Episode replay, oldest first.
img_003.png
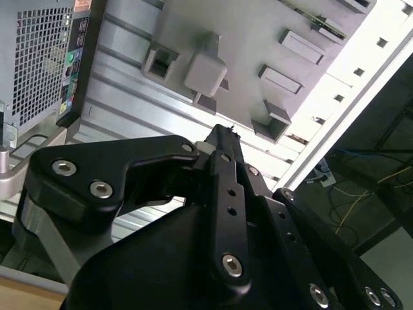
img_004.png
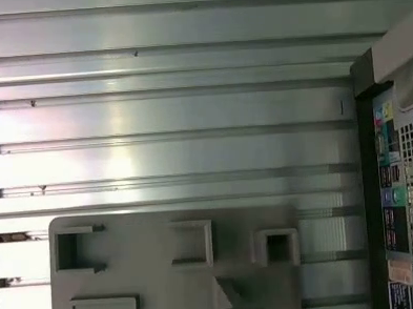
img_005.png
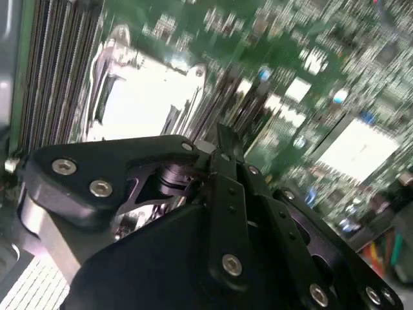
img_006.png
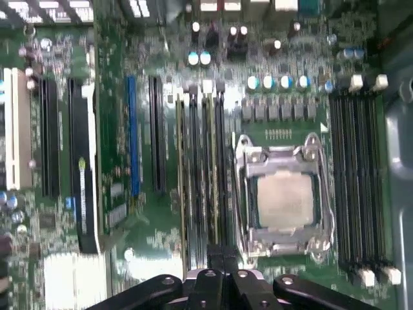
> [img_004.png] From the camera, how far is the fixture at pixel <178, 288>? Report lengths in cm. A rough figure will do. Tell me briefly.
Relative to the camera, the fixture at pixel <178, 288> sits at a depth of 35 cm.
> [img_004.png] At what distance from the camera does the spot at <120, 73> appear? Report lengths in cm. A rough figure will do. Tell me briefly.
The spot at <120, 73> has a depth from the camera of 38 cm.
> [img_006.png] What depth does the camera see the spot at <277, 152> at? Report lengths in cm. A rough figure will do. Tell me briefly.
The estimated depth of the spot at <277, 152> from the camera is 20 cm.
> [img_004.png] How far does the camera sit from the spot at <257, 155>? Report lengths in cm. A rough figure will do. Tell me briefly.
The camera sees the spot at <257, 155> at a depth of 38 cm.
